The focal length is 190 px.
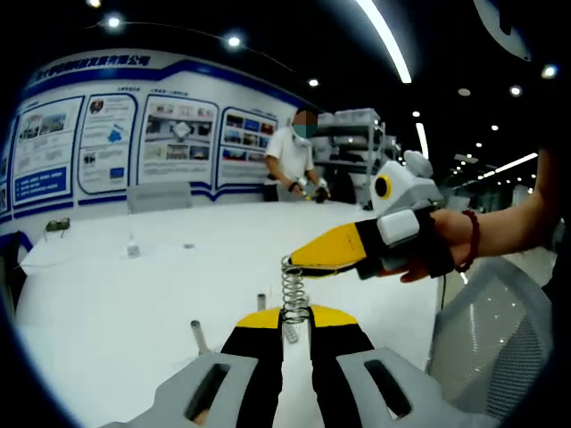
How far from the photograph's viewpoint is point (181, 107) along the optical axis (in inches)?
64.76

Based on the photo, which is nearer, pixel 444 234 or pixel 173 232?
pixel 444 234

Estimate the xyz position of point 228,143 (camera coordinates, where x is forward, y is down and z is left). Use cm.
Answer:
(226.6, -99.8, 80.8)

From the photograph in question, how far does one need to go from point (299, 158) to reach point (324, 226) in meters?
0.989

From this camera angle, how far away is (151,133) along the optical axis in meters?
1.486

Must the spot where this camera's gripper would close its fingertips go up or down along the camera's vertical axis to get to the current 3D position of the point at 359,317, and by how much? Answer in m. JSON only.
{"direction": "down", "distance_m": 0.106}

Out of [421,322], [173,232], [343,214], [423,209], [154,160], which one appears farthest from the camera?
[154,160]

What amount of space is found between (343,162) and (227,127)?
162.5 centimetres

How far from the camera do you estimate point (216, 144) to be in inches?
84.34

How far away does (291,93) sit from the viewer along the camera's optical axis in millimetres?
2772

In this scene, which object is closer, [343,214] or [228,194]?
[343,214]

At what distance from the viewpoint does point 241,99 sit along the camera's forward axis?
2.185 metres

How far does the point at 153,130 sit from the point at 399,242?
230.4cm

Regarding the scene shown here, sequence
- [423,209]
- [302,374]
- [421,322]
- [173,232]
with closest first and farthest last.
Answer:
[423,209]
[302,374]
[421,322]
[173,232]

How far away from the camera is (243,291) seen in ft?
1.080

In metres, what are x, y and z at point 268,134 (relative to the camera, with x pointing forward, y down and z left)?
(2.689, -1.298, 0.337)

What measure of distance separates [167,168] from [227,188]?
89.0cm

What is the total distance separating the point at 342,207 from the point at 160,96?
2.290 m

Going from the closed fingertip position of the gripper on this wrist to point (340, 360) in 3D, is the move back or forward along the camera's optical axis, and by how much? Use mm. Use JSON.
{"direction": "back", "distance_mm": 62}

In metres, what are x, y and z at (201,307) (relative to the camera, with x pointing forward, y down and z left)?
(0.262, 0.145, 0.146)

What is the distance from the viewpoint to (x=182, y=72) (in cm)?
146.5

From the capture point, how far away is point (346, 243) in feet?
0.408

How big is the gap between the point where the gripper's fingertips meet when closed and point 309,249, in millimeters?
40

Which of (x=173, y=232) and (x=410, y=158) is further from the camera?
(x=173, y=232)

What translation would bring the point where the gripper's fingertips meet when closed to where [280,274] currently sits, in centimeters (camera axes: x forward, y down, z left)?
(29.0, 6.4, 2.4)

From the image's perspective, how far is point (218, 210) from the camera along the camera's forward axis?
1027 mm

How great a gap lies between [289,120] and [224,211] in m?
2.550
